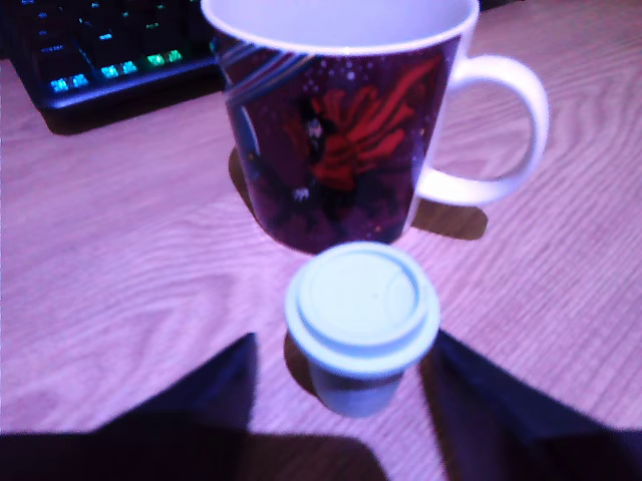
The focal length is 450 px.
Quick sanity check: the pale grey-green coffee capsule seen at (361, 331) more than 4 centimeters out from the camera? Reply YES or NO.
YES
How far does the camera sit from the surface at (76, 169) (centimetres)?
Looks like 20.8 centimeters.
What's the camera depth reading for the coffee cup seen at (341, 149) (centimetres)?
Looks like 13.1 centimeters.
